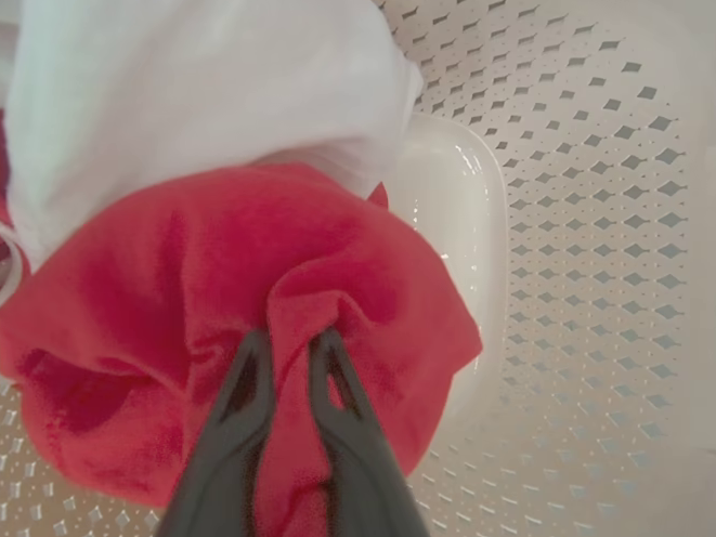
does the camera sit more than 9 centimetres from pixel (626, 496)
Yes

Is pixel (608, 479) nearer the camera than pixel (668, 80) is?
No

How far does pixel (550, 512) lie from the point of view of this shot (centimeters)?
Approx. 21.4 centimetres

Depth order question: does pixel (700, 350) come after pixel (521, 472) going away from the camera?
No

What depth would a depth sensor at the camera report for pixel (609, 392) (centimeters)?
Approx. 21.4 centimetres

